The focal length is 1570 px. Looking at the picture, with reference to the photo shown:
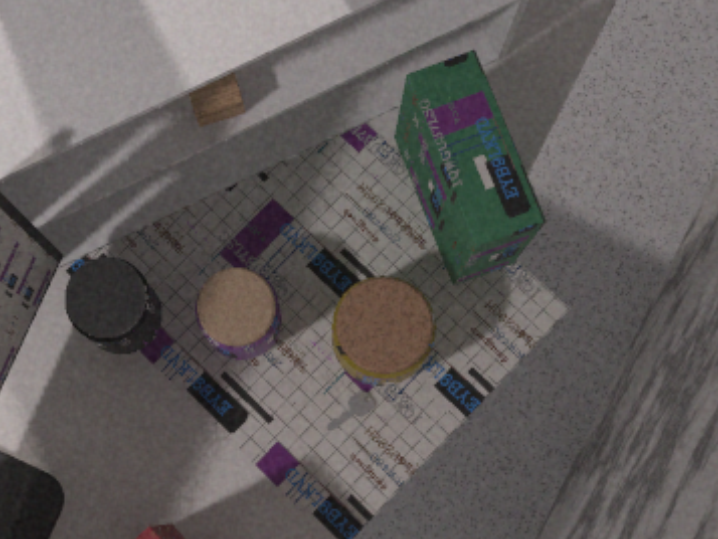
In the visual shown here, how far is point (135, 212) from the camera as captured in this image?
145.9 centimetres

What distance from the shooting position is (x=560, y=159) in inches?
88.08

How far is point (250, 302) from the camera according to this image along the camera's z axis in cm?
134.5

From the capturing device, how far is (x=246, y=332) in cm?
134.1

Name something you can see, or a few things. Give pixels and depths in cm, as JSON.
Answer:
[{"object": "block", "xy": [218, 101], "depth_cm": 125.1}, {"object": "jar", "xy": [238, 312], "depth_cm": 134.3}]

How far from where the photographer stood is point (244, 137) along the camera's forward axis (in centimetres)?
147.2

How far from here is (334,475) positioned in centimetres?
143.5

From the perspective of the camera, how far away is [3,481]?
4.651 feet
